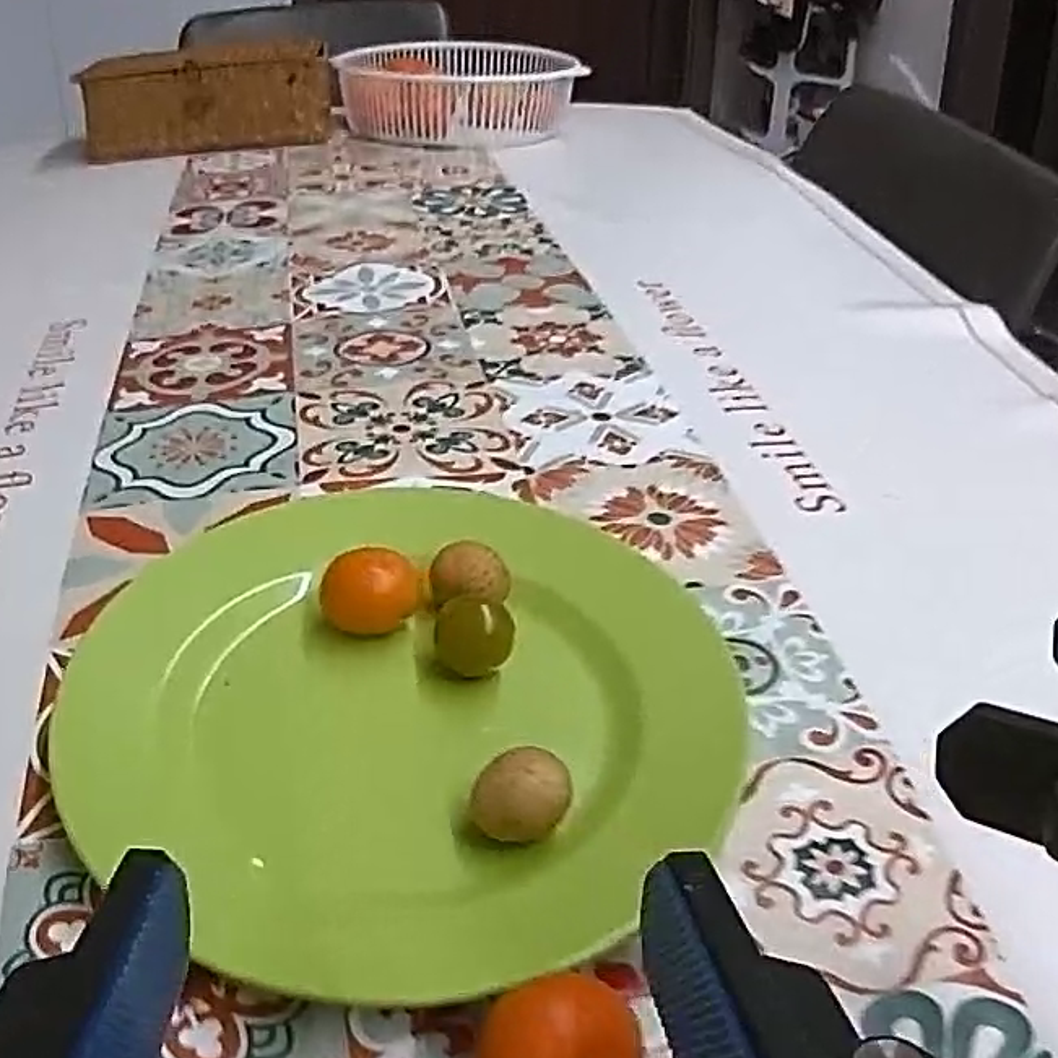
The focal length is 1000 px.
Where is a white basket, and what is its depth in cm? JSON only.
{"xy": [447, 95], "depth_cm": 86.4}
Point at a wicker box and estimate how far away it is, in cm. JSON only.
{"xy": [231, 95], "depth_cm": 88.0}
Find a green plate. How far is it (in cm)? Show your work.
Location: (304, 763)
Opposite edges: (51, 746), (746, 746)
Apparent span = 746 − 51 = 695 px
True span ≈ 21.1 cm
Distance = focal length × true span ÷ apparent span = 1000 × 21.1 ÷ 695 = 30.4 cm
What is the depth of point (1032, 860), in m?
0.270
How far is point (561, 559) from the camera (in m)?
0.362
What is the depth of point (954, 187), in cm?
66.5
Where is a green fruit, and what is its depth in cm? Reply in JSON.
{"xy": [475, 631], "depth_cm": 32.5}
